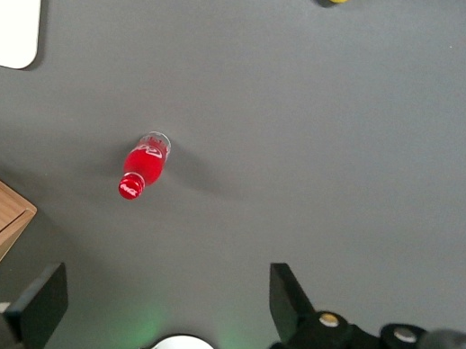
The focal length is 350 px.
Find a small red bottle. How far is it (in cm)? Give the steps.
Position in the image: (144, 162)
Endpoints: (126, 157), (159, 174)
Apparent size = √((159 − 126)² + (174 − 157)²) = 37 px
Real size ≈ 4.9 cm
Depth = focal length × real size / apparent size = 350 × 4.9 / 37 = 46.4 cm
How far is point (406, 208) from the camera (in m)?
0.593
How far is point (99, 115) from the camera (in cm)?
57.7
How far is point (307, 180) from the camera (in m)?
0.588
